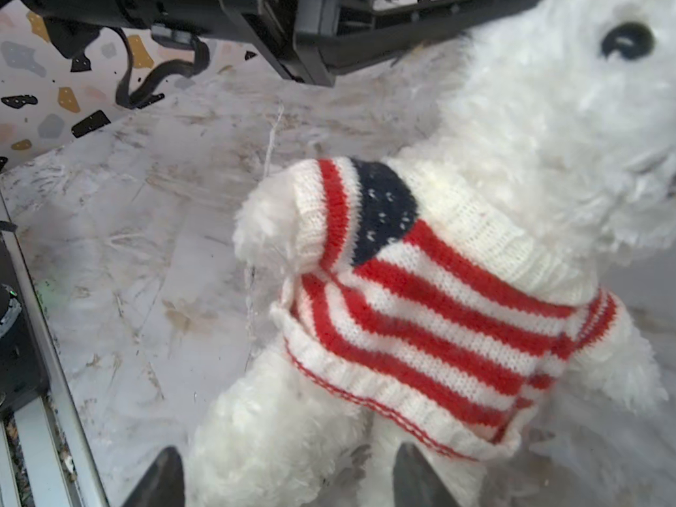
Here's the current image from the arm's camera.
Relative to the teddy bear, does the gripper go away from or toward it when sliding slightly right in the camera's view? toward
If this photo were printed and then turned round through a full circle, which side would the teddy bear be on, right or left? right
